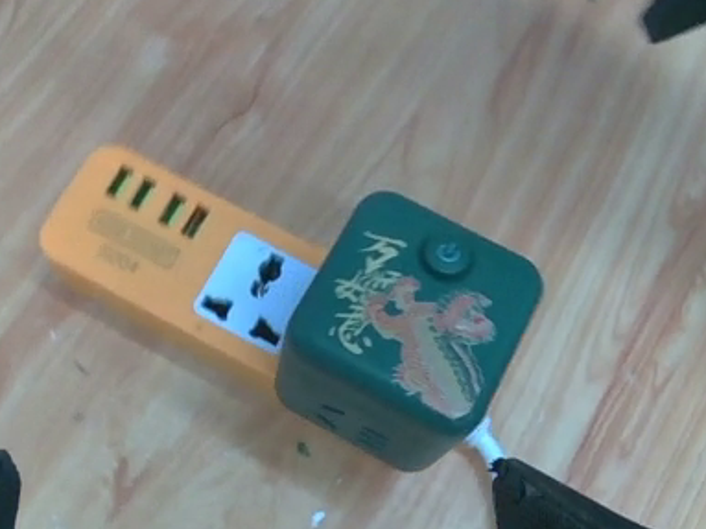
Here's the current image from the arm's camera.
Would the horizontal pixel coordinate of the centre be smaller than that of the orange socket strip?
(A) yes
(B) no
(B)

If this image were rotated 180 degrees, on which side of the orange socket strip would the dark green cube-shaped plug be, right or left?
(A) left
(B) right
(A)

